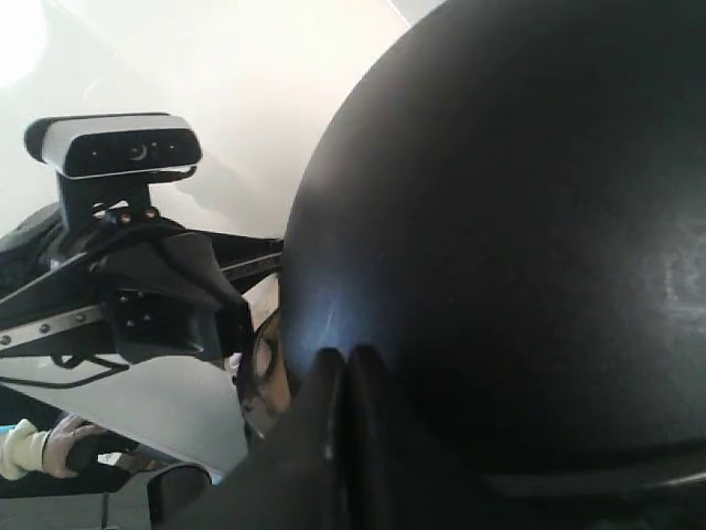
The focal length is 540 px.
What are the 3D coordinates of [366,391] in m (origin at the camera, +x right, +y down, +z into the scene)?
(0.003, 0.026, 0.096)

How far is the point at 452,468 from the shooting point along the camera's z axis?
0.07m

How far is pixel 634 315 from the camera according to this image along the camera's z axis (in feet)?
0.31

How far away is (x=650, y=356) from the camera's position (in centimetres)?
9.3

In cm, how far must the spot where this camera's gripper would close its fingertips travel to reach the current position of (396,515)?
5.9

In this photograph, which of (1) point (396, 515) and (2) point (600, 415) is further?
(2) point (600, 415)

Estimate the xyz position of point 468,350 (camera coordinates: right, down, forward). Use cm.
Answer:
(2.3, 2.1, 10.9)

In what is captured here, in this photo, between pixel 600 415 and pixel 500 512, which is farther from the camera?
pixel 600 415

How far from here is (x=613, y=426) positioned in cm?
9.6

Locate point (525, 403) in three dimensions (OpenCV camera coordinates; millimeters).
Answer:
(33, 30, 103)

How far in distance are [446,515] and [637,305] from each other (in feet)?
0.18

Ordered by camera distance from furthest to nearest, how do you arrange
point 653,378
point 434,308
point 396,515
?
point 434,308 > point 653,378 > point 396,515

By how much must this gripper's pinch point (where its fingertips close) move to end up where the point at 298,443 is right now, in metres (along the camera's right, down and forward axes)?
(-0.007, -0.003, -0.041)

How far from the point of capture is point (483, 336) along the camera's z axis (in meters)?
0.11

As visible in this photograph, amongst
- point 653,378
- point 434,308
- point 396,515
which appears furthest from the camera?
point 434,308

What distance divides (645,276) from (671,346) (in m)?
0.01

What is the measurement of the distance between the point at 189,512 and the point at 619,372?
73 mm

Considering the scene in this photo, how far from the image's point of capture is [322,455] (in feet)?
0.25

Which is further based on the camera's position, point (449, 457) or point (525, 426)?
point (525, 426)

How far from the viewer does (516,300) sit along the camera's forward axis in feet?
0.34

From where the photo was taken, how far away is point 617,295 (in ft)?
0.31

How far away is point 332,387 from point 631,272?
0.182 ft

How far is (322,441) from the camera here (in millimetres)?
80

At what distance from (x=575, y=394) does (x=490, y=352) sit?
0.054ft

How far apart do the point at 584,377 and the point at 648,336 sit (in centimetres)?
1.3
